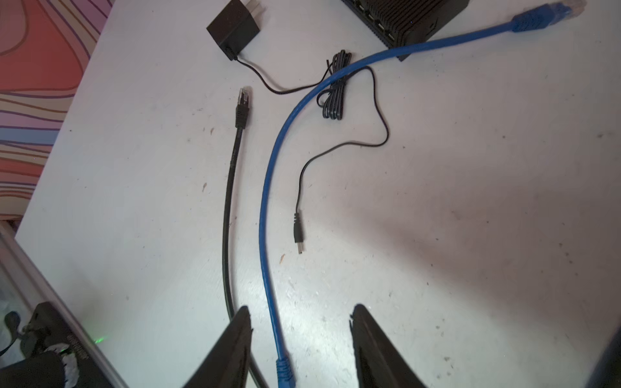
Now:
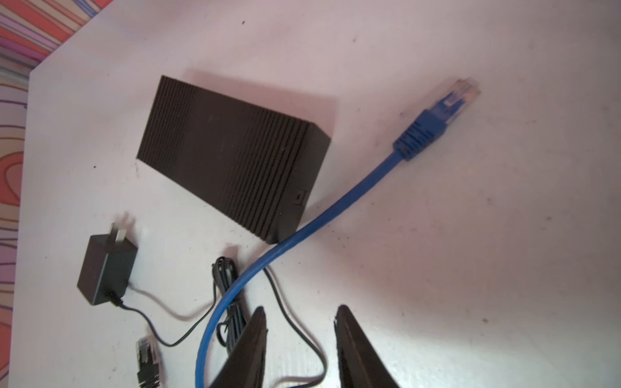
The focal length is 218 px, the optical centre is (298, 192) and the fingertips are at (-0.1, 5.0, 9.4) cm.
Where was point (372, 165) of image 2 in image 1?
[492, 24]
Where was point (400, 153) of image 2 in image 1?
[516, 22]
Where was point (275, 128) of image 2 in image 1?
out of view
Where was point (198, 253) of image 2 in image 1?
[316, 51]
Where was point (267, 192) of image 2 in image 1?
[421, 4]
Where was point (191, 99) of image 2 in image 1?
out of view
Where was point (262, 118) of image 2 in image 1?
out of view
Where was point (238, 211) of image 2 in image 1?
[392, 10]
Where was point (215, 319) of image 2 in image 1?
[321, 87]
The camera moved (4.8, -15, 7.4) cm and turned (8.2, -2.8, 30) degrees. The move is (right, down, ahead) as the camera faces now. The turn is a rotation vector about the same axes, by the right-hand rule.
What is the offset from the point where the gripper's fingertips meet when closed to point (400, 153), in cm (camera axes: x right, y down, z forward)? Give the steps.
Match in image 1: (516, 22)
Lens distortion: small
Corrected for the turn = (516, 22) rotated by (-8.2, 2.8, -30) degrees = (410, -16)
Shift in y = -16 - 153 = -169 px
Pixels from centre = -16 - 192 = -208 px
Depth = (focal length * move down - pixels from centre * move ahead) / shift = (218 * (-15) - (-208) * 7.4) / (-169) = (-3270 - (-1539.2)) / (-169) = -1730.8 / (-169) = 10.2 cm
Right of the camera = (x - centre x) * depth / focal length = (400 - 298) * 10.2 / 218 = 4.8 cm
Down from the camera = (y - centre y) * depth / focal length = (153 - 192) * 10.2 / 218 = -1.8 cm
From the fingertips = (right, down, depth) - fingertips = (4.8, -1.8, 10.2) - (-0.1, 5.0, 9.4) = (4.9, -6.8, 0.8) cm
Between the fingers? no
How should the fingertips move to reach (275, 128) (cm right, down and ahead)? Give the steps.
Match in image 1: out of view, so can't triangulate
Depth: about 12.2 cm
Right of the camera: about -1.3 cm
Down from the camera: about -3.4 cm
From the fingertips = (right, down, depth) - fingertips = (-1.3, -3.4, 12.2) - (-0.1, 5.0, 9.4) = (-1.2, -8.4, 2.8) cm
Between the fingers? no
